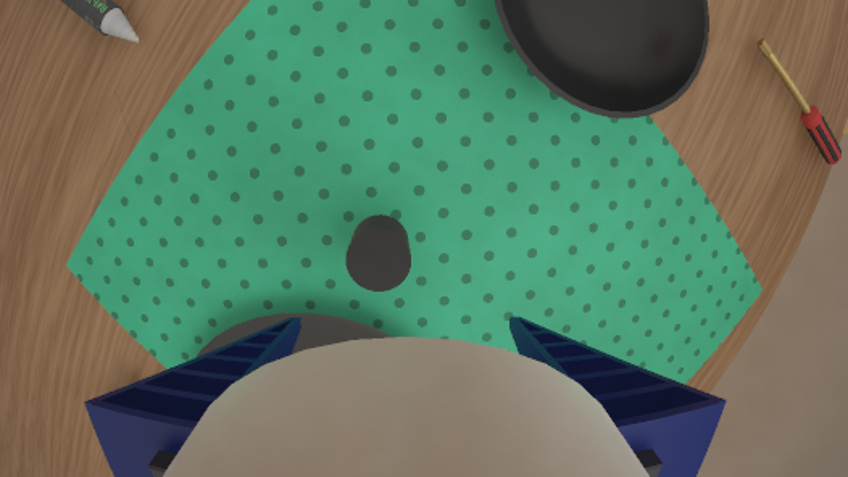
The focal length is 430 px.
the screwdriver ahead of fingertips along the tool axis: 7 cm
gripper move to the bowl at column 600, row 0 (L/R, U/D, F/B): right: 10 cm, up: 14 cm and forward: 7 cm
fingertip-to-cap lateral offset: left: 1 cm
